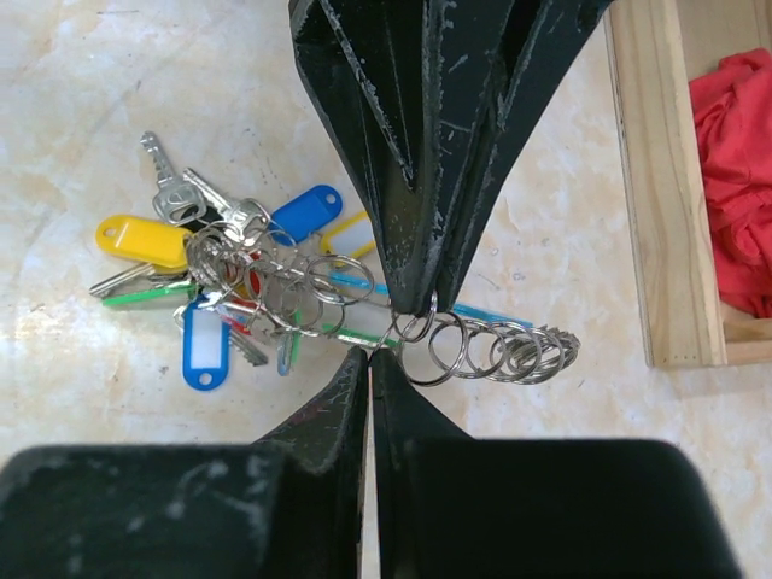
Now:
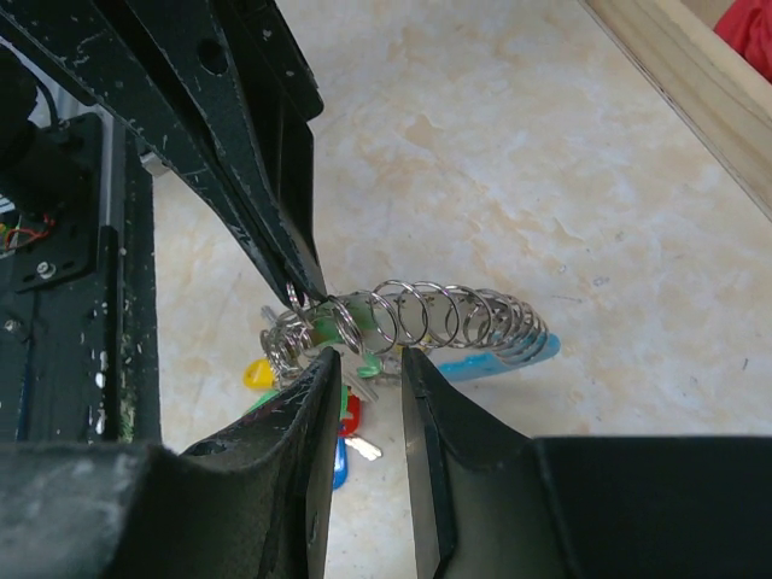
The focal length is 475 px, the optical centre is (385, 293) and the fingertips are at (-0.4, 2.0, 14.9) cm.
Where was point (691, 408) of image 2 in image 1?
[539, 407]
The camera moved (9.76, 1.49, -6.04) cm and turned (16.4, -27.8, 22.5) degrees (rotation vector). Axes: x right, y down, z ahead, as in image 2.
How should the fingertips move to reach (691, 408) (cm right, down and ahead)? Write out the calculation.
Same point in image 1: (539, 407)
Lens distortion: small
Corrected for the turn = (539, 407) rotated by (-16.4, 27.8, -22.5) degrees = (1011, 477)
Shift in x = 1011 - 691 = 320 px
Pixels from centre = 1011 - 385 = 626 px
Depth = (focal length * move right - pixels from centre * move ahead) / shift = (475 * 9.76 - 626 * (-6.04)) / 320 = (4636 - (-3781.04)) / 320 = 8417.04 / 320 = 26.3 cm
Right of the camera ≈ 17.2 cm
Down from the camera ≈ 6.5 cm
From the fingertips = (right, down, depth) - fingertips = (17.2, 6.5, 26.3) - (-0.4, 2.0, 14.9) = (17.6, 4.5, 11.4) cm
Between the fingers? no
